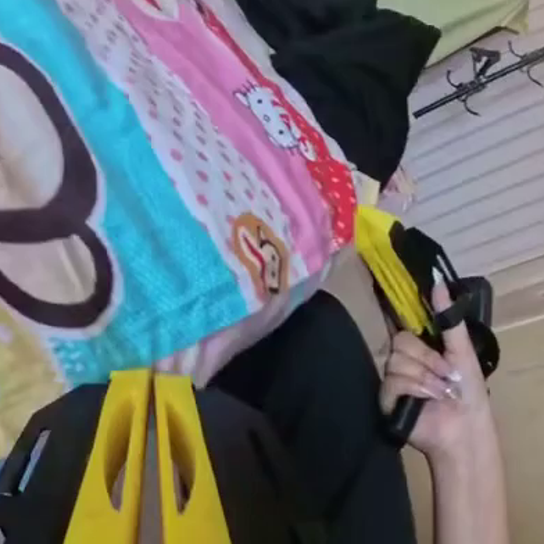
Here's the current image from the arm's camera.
For this image, determine the depth of the spot at pixel 249,507.
(A) 1 cm
(B) 2 cm
(C) 7 cm
(D) 3 cm
Answer: (C)
Say the depth of the spot at pixel 63,299.
(A) 8 cm
(B) 15 cm
(C) 4 cm
(D) 29 cm
Answer: (B)
Of the two, the spot at pixel 240,128 and the spot at pixel 426,201, which one is farther back?
(A) the spot at pixel 426,201
(B) the spot at pixel 240,128
Answer: (A)
Is the spot at pixel 122,113 farther from the camera than the spot at pixel 466,211, or is it the other way around?
(A) the spot at pixel 122,113
(B) the spot at pixel 466,211
Answer: (B)
Work out how far the spot at pixel 110,211 is from the camera's viewpoint.
(A) 39 cm
(B) 20 cm
(C) 10 cm
Answer: (B)
